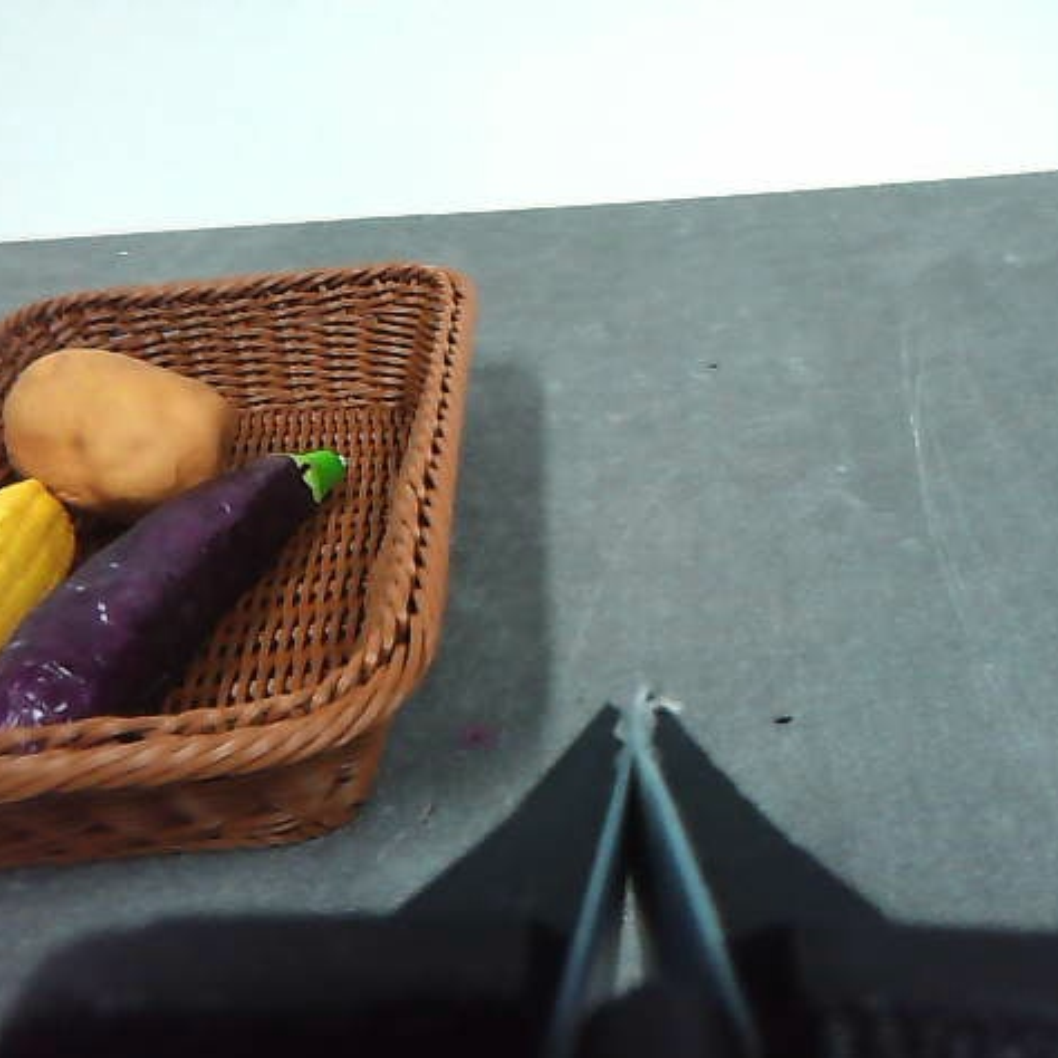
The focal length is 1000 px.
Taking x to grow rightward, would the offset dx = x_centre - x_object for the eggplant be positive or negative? positive
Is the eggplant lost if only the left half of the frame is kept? no
